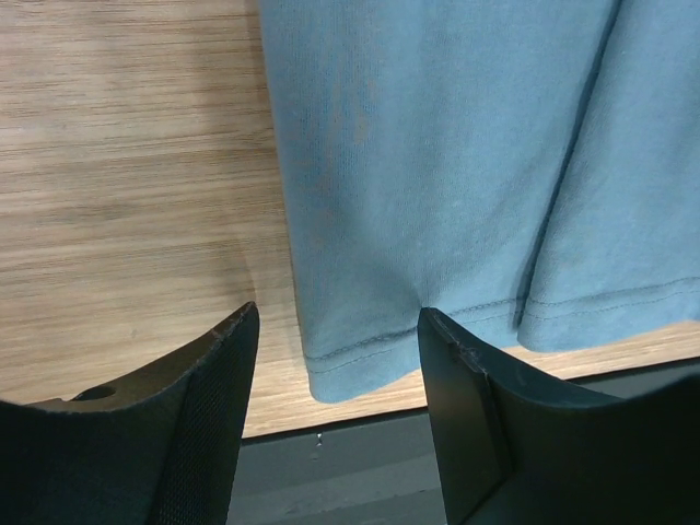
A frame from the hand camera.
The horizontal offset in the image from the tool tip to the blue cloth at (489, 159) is 47 millimeters right.
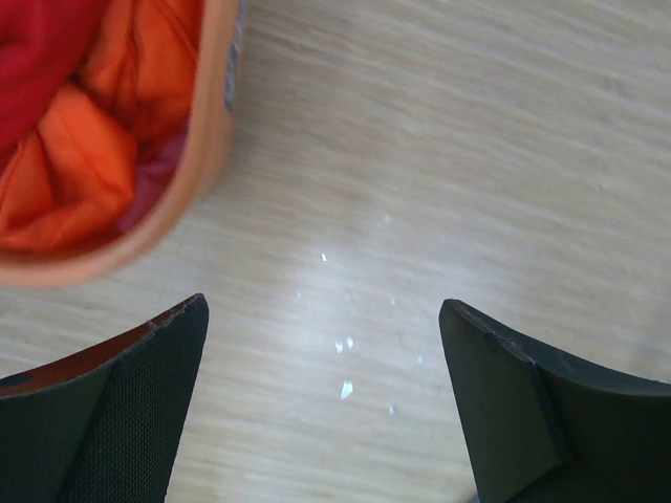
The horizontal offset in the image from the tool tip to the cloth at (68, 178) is 126 millimeters left.
